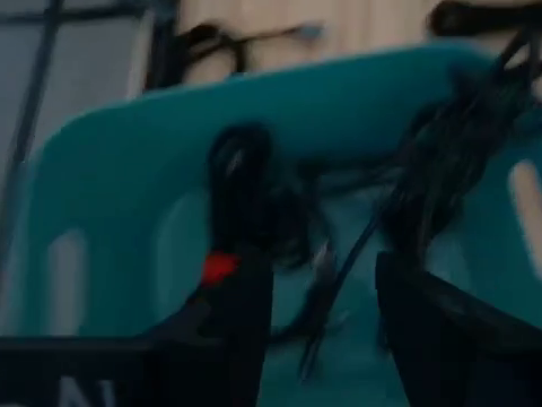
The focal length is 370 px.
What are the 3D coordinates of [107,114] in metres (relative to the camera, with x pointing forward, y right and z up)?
(0.206, -0.089, 0.048)

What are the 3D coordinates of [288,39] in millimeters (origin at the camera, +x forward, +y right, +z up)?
(318, 16, 143)

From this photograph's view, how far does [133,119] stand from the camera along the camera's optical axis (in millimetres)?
213

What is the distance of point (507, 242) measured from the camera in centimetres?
19.3

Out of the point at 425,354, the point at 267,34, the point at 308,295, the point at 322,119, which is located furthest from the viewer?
the point at 267,34

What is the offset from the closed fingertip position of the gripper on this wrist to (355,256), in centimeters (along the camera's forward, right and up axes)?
(13.4, 3.8, -1.5)

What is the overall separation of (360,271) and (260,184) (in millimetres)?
90

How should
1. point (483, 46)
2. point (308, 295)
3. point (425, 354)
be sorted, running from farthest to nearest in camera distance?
point (483, 46), point (308, 295), point (425, 354)

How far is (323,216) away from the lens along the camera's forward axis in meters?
0.25

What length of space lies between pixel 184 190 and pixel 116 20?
20.0cm

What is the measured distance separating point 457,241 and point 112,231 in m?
0.23

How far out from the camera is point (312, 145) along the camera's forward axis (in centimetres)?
24.0

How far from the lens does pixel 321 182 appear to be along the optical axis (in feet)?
0.84

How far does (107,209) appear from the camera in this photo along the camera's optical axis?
0.24m

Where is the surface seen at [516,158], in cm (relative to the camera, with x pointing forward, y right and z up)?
(18.1, 12.9, 2.3)

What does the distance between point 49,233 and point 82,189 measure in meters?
0.04

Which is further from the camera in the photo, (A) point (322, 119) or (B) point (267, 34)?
(B) point (267, 34)

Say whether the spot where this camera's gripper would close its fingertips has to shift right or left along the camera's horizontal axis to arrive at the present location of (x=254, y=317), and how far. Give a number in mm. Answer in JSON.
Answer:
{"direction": "left", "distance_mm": 22}

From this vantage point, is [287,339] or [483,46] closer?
[287,339]

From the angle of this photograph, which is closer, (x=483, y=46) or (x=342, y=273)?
(x=342, y=273)

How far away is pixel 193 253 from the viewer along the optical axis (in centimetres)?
27.4

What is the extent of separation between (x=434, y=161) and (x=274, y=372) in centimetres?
16.7

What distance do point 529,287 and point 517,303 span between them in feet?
0.04

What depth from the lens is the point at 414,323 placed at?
3.11 inches

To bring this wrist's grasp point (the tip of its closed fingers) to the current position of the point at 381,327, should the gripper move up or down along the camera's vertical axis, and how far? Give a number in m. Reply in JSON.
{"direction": "down", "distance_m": 0.061}

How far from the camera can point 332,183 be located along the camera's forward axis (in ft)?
0.84

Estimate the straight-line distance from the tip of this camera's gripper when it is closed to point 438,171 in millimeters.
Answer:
114
